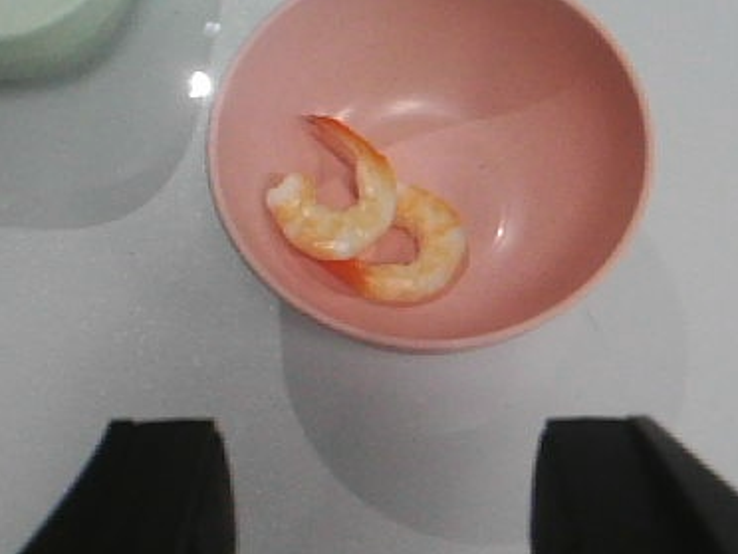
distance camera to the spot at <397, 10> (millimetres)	328
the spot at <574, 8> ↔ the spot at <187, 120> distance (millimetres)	149
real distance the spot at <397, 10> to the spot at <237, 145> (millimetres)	73
